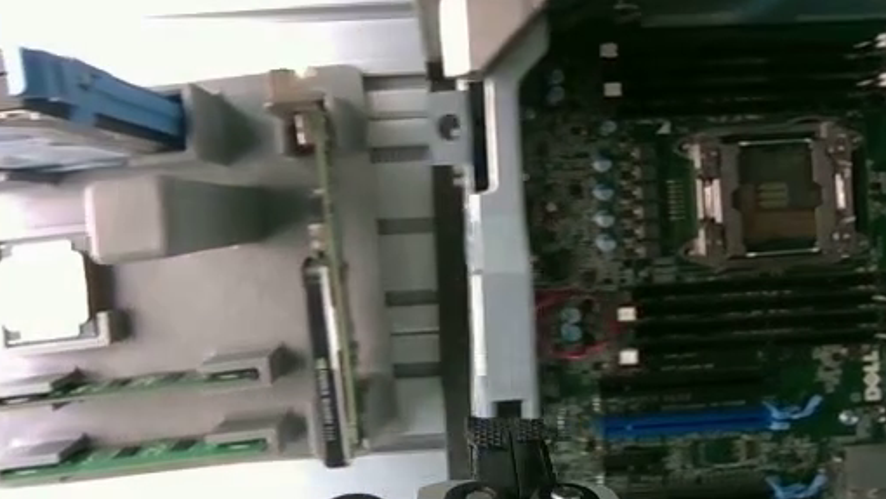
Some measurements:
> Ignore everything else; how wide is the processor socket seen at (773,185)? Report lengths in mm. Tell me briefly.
About 83 millimeters.
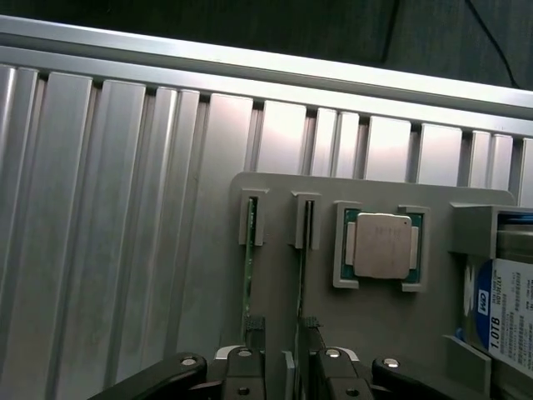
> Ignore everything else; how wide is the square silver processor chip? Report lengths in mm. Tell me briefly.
About 37 millimeters.
